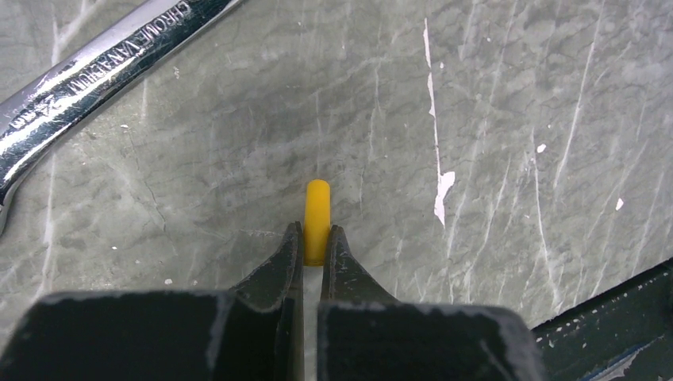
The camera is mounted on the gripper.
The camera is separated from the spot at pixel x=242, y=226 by one hundred sixty millimetres.
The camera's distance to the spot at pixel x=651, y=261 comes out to three hundred two millimetres.
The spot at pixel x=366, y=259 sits one hundred eighty-eight millimetres from the camera.
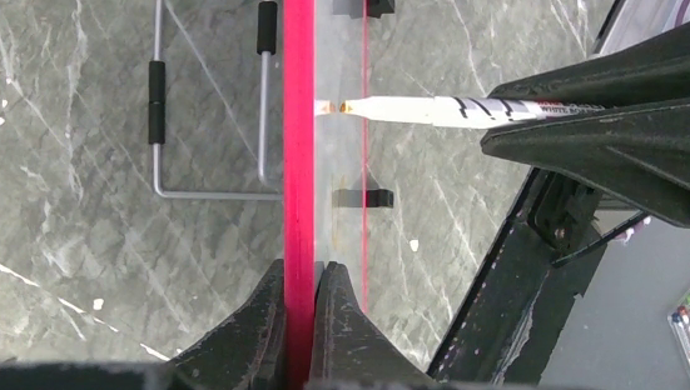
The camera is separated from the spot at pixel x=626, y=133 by one hundred fifty-four millimetres.
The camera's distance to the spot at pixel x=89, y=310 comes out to three hundred twenty-seven millimetres.
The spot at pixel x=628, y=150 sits one hundred sixty-four millimetres from the camera.
